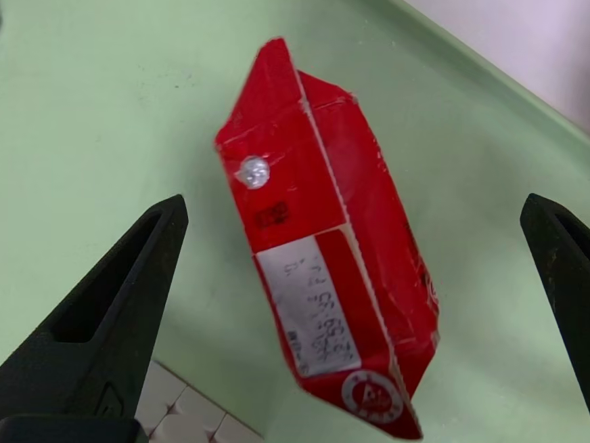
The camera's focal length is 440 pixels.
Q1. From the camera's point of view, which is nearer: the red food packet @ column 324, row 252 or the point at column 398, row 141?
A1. the red food packet @ column 324, row 252

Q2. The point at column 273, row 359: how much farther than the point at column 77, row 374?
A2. 4.2 inches

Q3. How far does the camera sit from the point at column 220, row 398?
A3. 6.9 inches

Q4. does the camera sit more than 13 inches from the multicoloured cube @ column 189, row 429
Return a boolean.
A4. false

